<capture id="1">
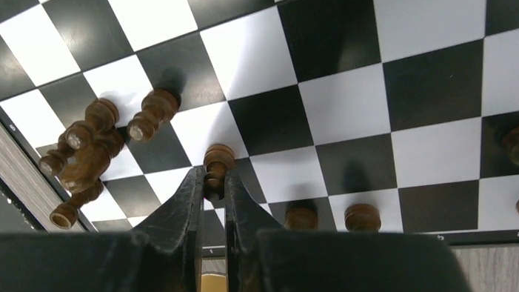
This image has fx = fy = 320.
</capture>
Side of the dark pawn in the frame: left.
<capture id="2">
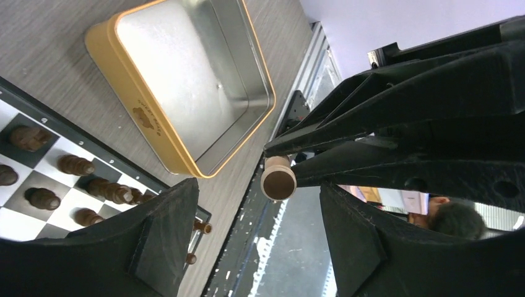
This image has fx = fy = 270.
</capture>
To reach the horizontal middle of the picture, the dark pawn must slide right.
